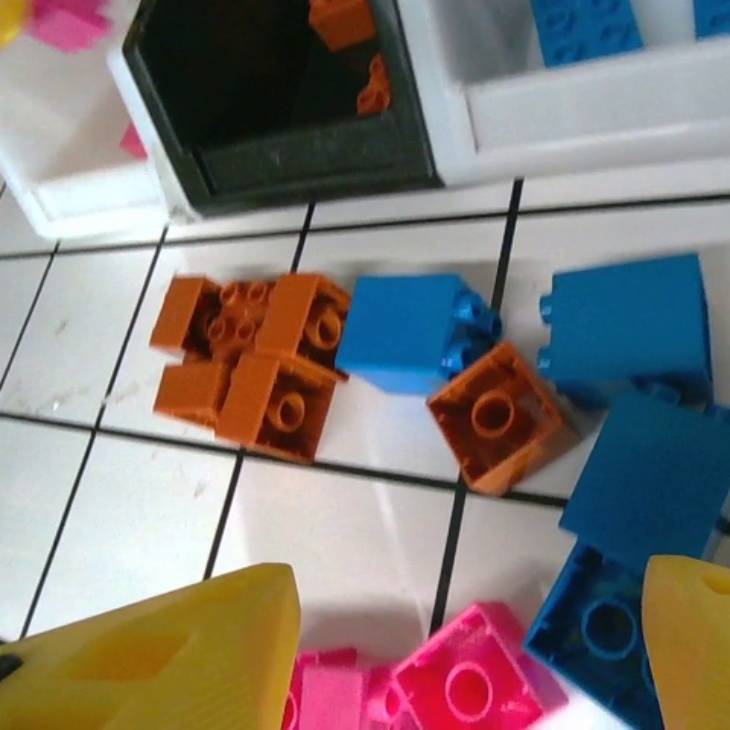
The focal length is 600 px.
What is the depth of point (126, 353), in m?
0.30
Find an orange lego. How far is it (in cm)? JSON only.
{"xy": [504, 426], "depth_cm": 17.0}
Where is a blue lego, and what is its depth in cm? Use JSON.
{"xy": [415, 330], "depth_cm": 18.2}
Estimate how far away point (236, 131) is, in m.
0.26
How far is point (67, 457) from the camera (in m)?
0.29
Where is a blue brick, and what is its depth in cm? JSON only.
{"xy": [578, 29], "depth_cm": 20.3}
